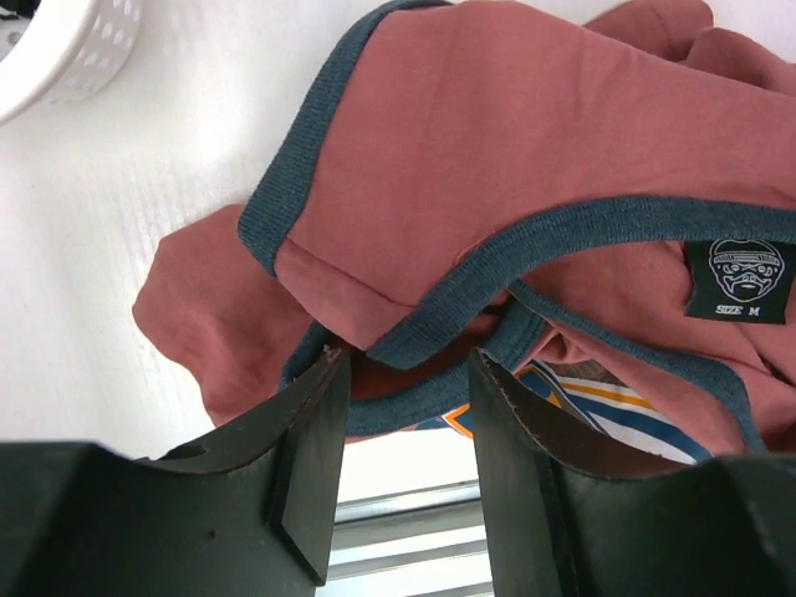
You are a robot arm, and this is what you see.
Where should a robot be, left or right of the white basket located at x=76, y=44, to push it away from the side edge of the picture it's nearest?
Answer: left
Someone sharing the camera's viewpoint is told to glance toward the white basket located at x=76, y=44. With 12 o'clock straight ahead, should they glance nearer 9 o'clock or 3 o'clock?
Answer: 9 o'clock
